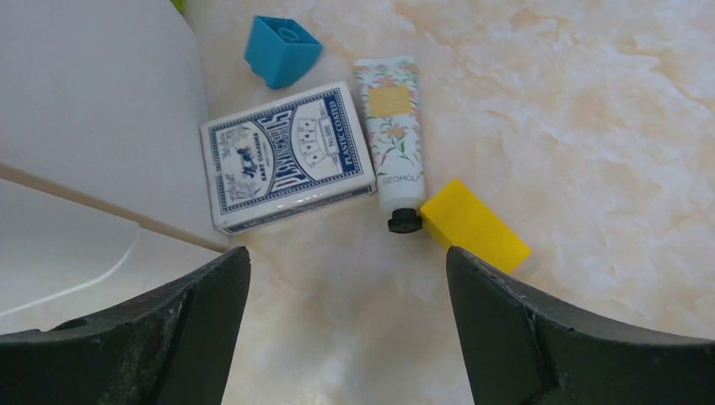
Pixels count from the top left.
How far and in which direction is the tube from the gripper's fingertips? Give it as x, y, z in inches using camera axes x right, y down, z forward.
[0.8, -3.9, 2.9]

